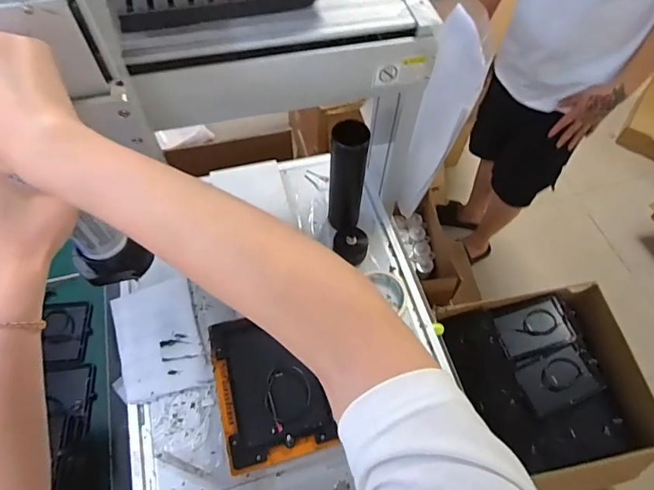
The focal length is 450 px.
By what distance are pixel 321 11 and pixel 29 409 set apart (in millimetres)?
492

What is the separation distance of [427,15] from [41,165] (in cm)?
45.2

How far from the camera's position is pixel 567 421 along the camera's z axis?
97.9 cm

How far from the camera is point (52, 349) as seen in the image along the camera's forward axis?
85.7cm

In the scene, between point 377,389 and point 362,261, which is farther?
point 362,261

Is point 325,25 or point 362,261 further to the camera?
point 362,261

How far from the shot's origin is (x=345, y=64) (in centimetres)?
54.3

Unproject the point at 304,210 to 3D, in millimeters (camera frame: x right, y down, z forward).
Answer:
(-40, -63, 822)

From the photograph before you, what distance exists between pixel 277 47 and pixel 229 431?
47.7 centimetres

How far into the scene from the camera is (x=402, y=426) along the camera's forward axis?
217 mm

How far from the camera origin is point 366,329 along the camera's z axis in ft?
0.837

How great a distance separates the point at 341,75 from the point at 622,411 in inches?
39.96

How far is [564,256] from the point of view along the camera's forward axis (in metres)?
2.142

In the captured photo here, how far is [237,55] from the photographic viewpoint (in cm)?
51.3

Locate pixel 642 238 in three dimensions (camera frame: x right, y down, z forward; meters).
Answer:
(1.455, -0.030, 1.986)

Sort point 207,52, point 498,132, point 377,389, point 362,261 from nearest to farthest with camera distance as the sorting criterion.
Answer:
point 377,389 → point 207,52 → point 362,261 → point 498,132

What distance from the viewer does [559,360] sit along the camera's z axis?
1.023 m

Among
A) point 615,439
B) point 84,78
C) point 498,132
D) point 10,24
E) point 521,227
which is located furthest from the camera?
point 521,227

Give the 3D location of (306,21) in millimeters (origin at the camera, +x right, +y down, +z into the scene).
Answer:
(-23, -262, 528)

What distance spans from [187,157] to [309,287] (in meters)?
1.122

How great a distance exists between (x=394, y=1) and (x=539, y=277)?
6.566 ft

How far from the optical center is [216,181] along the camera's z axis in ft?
2.653

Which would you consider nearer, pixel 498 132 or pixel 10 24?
pixel 10 24
